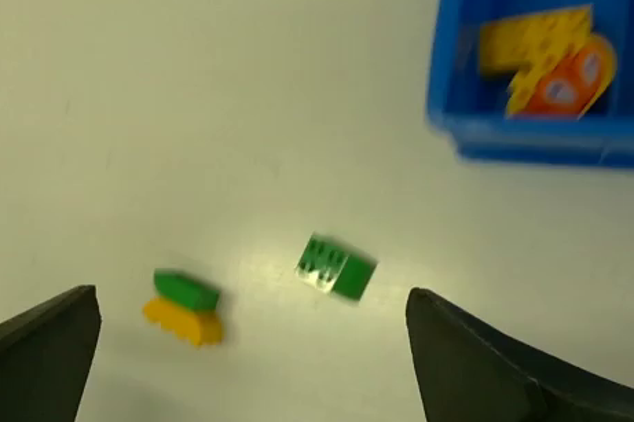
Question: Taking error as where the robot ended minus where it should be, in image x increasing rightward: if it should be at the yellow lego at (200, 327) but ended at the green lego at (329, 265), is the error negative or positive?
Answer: positive

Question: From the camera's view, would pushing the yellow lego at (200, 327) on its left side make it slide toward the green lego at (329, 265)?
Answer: yes

